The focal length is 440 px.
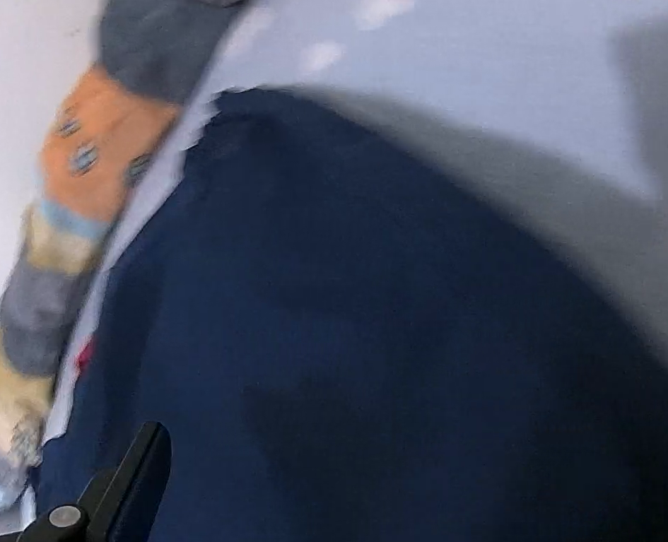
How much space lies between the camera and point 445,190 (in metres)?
0.134

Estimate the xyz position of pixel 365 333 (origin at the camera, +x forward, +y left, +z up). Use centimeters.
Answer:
(13.4, -1.0, -1.9)

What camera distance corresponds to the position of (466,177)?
0.139 meters

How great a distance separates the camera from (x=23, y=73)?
69.5cm

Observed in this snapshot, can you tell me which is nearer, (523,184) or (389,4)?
(523,184)

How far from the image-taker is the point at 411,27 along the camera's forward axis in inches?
7.32

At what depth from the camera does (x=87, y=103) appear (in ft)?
1.357

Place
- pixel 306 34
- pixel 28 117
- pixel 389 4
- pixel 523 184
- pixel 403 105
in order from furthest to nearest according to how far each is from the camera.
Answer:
pixel 28 117 → pixel 306 34 → pixel 389 4 → pixel 403 105 → pixel 523 184

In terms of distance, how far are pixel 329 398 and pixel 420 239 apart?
58mm

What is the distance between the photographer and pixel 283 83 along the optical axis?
0.910ft

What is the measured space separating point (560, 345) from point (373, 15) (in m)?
0.204

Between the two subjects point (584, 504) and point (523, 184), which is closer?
point (584, 504)

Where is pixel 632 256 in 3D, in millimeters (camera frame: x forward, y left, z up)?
(90, -75, 6)

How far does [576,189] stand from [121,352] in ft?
0.769

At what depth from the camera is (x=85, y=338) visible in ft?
1.657

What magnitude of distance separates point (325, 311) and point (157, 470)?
0.076 meters

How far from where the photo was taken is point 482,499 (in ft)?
0.288
